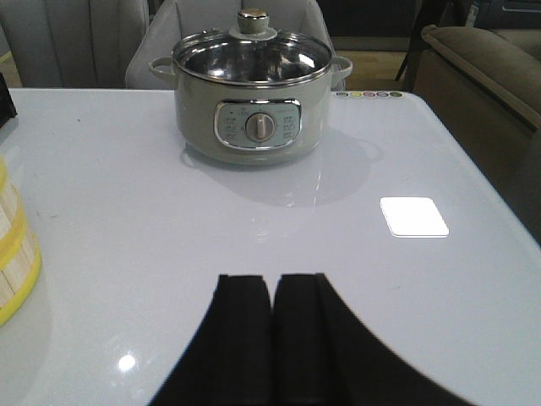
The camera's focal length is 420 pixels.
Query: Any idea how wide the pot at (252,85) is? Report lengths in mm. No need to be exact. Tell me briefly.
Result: Looks like 252 mm.
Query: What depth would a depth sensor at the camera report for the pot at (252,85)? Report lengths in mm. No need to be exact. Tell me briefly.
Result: Close to 538 mm.
